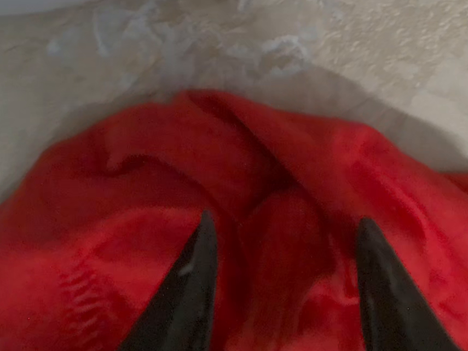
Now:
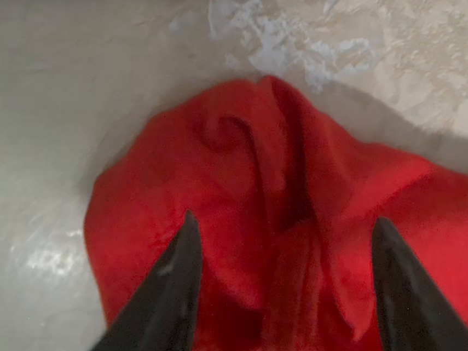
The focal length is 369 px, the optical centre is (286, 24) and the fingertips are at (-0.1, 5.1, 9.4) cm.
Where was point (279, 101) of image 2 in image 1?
[209, 112]
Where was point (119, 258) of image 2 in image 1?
[14, 307]
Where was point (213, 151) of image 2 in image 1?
[122, 184]
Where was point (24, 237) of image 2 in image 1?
out of view
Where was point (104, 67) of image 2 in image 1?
out of view
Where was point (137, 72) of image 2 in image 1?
[14, 106]
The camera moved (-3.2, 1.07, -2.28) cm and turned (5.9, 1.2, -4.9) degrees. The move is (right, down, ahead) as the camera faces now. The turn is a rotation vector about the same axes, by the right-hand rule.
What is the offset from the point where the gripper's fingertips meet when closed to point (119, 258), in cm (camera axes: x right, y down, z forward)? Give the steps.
Same point in image 1: (14, 307)
Lens distortion: small
Corrected for the turn = (14, 307) rotated by (-5.9, -1.2, 4.9) degrees = (-51, 350)
Parallax in x = -51 - 119 = -170 px
Pixels from centre = -51 - 286 = -337 px
Depth = (focal length × move right - pixels from centre × move ahead) / parallax = (369 × (-3.2) - (-337) × (-2.28)) / (-170) = (-1180.8 - 768.36) / (-170) = -1949.16 / (-170) = 11.5 cm
Right of the camera ≈ -5.2 cm
Down from the camera ≈ 6.9 cm
From the fingertips = (right, down, depth) - fingertips = (-5.2, 6.9, 11.5) - (-0.1, 5.1, 9.4) = (-5.1, 1.8, 2.1) cm
Is that point where the fingertips would close? no
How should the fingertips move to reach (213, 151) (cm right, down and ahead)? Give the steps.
Same point in image 1: (122, 184)
Lens distortion: small
Corrected for the turn = (122, 184) rotated by (-5.9, -1.2, 4.9) degrees = (88, 217)
Parallax in x = 88 - 213 = -125 px
Pixels from centre = 88 - 286 = -198 px
Depth = (focal length × move right - pixels from centre × move ahead) / parallax = (369 × (-3.2) - (-198) × (-2.28)) / (-125) = (-1180.8 - 451.44) / (-125) = -1632.24 / (-125) = 13.1 cm
Right of the camera ≈ -2.5 cm
Down from the camera ≈ 4.2 cm
From the fingertips = (right, down, depth) - fingertips = (-2.5, 4.2, 13.1) - (-0.1, 5.1, 9.4) = (-2.4, -0.9, 3.7) cm
Is that point where the fingertips would close? no
